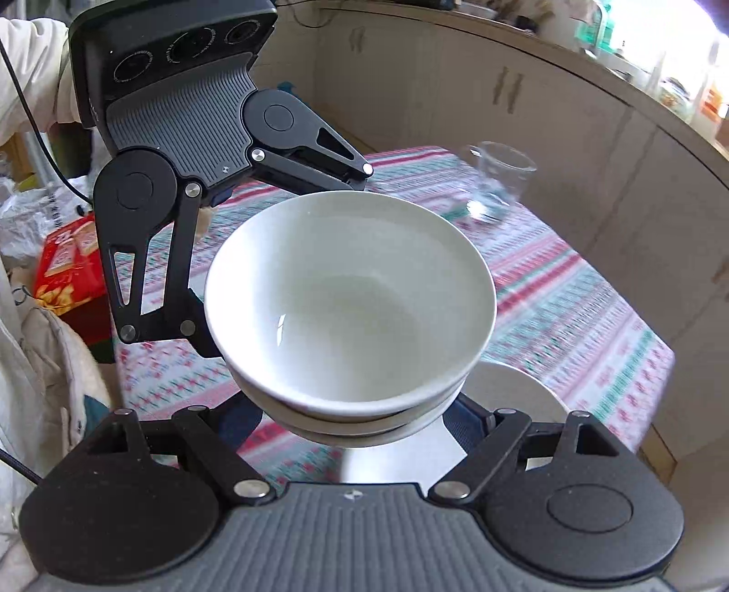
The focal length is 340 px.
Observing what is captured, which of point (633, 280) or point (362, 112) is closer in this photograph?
point (633, 280)

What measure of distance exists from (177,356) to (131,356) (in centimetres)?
4.8

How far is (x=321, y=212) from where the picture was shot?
0.481 feet

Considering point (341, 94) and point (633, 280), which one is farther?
point (341, 94)

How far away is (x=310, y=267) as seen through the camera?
0.15 m

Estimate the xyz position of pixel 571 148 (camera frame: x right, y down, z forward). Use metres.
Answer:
(0.616, -0.464, 0.728)

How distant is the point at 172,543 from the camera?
37 mm

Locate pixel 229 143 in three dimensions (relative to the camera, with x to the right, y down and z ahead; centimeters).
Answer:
(-5.7, -7.9, 13.8)

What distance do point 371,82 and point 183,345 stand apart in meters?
1.50

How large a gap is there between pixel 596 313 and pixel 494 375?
23.5 centimetres

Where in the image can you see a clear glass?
(500, 181)

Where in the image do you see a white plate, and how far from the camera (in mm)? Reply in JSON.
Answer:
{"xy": [515, 390], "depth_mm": 240}

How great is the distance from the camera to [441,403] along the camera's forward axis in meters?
0.10

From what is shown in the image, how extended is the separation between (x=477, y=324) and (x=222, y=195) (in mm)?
121

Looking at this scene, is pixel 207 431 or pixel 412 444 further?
pixel 412 444

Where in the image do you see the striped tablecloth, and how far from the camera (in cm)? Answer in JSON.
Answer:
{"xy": [570, 297], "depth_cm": 36.6}

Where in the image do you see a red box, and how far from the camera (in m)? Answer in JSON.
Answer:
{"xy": [69, 263], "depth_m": 0.490}

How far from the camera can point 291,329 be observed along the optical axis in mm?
142

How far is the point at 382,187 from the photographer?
46.4 centimetres

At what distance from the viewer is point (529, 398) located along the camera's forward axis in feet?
0.76

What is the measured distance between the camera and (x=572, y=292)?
372 mm
